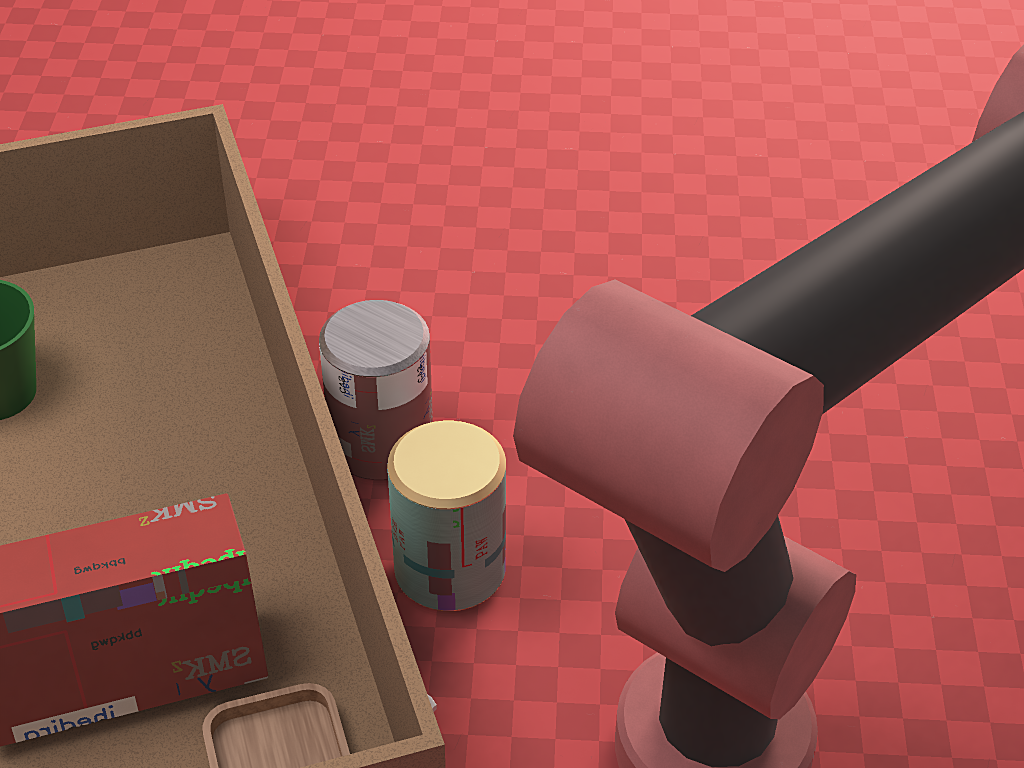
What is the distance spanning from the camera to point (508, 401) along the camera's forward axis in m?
1.267

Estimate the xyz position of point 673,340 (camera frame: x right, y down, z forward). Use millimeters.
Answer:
(67, -18, 714)

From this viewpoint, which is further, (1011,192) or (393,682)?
(393,682)

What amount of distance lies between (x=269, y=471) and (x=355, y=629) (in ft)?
0.502

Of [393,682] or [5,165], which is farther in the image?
[5,165]

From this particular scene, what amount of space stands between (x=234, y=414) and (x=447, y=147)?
1.156ft

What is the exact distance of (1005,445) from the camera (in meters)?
1.239

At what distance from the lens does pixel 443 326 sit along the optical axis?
1.323 m

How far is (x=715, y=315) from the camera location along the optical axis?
75.1 centimetres

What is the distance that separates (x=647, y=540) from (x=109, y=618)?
1.234ft

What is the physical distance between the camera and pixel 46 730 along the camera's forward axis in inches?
41.07

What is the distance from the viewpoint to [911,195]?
2.754ft

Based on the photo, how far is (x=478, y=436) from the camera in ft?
3.579

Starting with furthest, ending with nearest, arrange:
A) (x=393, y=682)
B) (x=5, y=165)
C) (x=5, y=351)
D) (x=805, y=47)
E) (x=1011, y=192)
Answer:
(x=805, y=47) → (x=5, y=165) → (x=5, y=351) → (x=393, y=682) → (x=1011, y=192)

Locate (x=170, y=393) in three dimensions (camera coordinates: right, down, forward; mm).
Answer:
(-250, 7, 1266)

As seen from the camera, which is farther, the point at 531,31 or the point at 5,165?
the point at 531,31

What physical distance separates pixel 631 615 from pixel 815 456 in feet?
1.093

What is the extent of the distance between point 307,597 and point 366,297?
0.296 m

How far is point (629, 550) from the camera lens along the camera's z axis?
1.168 meters

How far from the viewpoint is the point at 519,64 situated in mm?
1569

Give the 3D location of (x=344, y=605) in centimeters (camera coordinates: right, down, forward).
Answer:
(-10.9, 14.5, 113.0)

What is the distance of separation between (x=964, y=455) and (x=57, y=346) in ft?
2.202

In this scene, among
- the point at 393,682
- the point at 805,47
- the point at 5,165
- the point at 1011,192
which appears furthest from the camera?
the point at 805,47
